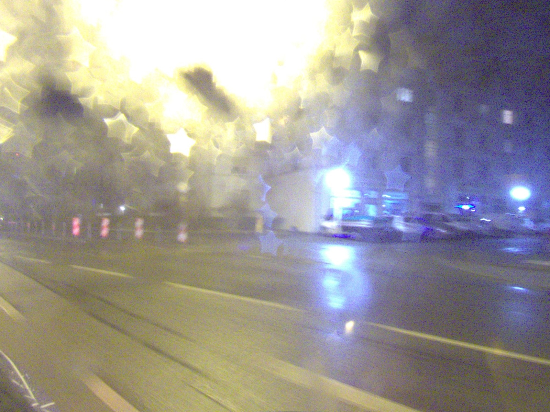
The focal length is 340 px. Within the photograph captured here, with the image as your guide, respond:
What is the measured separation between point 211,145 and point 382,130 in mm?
15016

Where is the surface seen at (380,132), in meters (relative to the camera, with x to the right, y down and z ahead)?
(8.67, -5.87, 27.64)

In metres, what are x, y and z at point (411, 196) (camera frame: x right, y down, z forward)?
(11.68, -0.81, 28.68)

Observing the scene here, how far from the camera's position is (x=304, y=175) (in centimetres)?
2612

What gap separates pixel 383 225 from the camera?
1876 centimetres

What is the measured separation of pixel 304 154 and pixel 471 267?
60.8 feet

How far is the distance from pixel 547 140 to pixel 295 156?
30.6 m

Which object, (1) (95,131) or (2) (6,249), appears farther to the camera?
(1) (95,131)

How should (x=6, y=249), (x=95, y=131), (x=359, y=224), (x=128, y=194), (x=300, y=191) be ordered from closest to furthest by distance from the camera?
(x=6, y=249) < (x=359, y=224) < (x=300, y=191) < (x=128, y=194) < (x=95, y=131)

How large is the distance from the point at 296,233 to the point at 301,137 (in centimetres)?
769

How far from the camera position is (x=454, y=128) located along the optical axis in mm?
31282

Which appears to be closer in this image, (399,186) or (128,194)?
(399,186)

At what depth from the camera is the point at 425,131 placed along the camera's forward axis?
29.7 m

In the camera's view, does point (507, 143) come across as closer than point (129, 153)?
Yes

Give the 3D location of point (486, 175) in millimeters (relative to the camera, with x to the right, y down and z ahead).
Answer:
(21208, -2950, 33382)

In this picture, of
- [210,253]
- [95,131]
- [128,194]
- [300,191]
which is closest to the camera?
[210,253]

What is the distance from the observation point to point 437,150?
30.4 metres

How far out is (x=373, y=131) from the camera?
2721cm

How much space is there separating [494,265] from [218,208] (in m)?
20.0

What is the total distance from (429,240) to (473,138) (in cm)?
1731

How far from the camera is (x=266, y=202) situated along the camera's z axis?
108 ft

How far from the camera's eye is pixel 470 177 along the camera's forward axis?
3181 centimetres

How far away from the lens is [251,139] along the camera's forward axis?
3264cm
